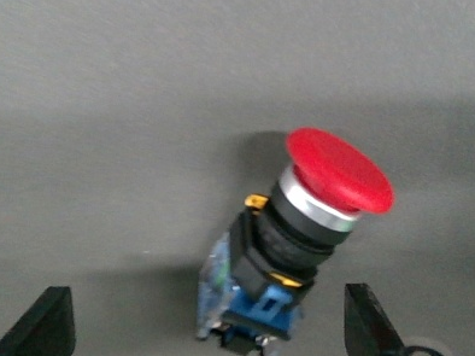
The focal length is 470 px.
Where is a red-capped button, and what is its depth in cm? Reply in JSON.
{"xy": [334, 170], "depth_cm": 13.3}
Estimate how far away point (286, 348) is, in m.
0.202
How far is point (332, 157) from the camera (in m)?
0.139
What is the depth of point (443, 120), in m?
0.178
